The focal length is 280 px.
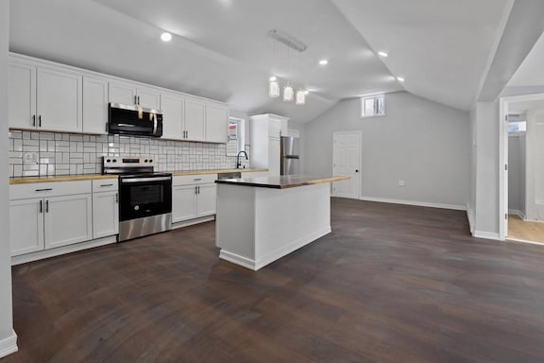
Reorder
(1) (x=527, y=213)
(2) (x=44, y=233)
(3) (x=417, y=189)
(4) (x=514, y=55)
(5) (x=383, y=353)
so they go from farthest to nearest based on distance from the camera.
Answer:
(3) (x=417, y=189) > (1) (x=527, y=213) > (2) (x=44, y=233) > (4) (x=514, y=55) > (5) (x=383, y=353)

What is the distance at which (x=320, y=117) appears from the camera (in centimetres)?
872

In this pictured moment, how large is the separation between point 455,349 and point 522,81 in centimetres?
363

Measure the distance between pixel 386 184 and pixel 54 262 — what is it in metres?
7.06

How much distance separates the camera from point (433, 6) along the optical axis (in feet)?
7.44

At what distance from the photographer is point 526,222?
4921 millimetres

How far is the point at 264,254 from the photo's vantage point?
3007 millimetres

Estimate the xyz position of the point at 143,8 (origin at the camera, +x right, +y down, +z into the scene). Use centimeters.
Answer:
(-145, -194, 322)

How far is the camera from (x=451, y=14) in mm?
2302

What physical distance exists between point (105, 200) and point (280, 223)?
233 centimetres

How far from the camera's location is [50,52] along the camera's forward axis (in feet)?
11.5

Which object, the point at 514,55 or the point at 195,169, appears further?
the point at 195,169

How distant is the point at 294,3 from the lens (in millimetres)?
2990

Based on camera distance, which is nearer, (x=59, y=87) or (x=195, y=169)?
(x=59, y=87)

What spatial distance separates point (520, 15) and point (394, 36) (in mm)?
1644

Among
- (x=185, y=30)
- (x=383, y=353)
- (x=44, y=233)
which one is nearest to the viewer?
(x=383, y=353)

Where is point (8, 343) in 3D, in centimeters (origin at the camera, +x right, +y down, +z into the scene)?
(-153, 94, 167)

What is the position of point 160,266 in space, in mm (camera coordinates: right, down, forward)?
(-1196, 908, 3025)

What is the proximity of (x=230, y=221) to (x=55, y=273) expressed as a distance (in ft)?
5.85

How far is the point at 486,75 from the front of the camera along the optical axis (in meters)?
2.83

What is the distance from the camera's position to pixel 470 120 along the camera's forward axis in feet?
19.1

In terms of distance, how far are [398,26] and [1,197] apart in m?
3.53

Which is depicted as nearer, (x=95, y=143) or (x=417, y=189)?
(x=95, y=143)
